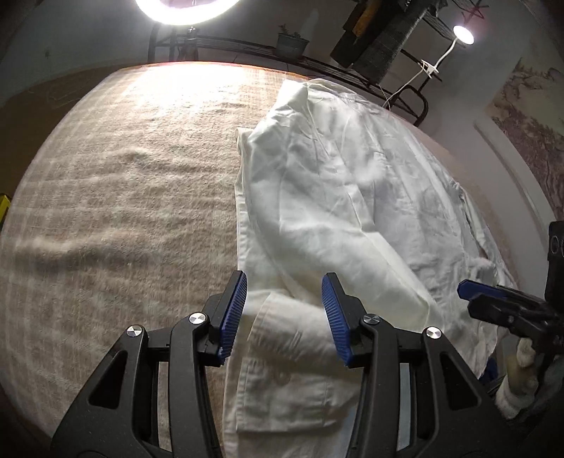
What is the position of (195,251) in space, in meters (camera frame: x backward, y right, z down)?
(-0.158, -0.068, 0.022)

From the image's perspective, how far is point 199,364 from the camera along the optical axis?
57 millimetres

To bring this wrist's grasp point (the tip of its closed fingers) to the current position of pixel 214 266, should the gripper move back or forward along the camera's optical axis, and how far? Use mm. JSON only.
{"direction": "forward", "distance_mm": 26}

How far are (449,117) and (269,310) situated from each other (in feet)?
5.81

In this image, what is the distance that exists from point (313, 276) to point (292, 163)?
0.363 ft

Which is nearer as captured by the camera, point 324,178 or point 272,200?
point 272,200

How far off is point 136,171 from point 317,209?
181 mm

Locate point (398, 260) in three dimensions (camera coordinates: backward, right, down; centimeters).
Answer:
(-16.3, 9.8, 3.1)

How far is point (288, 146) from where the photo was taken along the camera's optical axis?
21.3cm

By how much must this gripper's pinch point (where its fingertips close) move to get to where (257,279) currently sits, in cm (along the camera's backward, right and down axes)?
(-2.7, -1.9, 0.7)

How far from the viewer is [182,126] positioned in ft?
0.74

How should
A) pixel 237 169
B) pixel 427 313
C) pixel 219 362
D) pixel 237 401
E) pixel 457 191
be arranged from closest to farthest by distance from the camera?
pixel 219 362
pixel 237 401
pixel 427 313
pixel 237 169
pixel 457 191

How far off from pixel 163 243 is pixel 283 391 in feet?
0.47

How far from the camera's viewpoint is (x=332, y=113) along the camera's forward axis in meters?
0.33

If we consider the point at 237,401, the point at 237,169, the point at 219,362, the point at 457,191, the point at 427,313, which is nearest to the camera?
the point at 219,362

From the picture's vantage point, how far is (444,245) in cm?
24.9

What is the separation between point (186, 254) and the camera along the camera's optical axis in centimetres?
15.5

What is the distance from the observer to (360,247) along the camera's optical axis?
6.30 inches

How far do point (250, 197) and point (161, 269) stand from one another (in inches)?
3.52

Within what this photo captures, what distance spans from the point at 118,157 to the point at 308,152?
0.21 m

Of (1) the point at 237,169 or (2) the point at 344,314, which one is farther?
(1) the point at 237,169

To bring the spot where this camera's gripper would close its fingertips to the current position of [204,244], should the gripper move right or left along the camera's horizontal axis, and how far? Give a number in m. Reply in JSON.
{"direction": "left", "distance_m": 0.061}

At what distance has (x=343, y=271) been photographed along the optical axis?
0.488 ft

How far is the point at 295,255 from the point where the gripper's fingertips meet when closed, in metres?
0.03

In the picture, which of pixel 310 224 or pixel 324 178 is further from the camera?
pixel 324 178

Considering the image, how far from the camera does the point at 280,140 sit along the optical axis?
21.1 cm

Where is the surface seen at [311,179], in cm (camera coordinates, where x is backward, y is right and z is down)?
(-20.9, 2.8, -4.2)
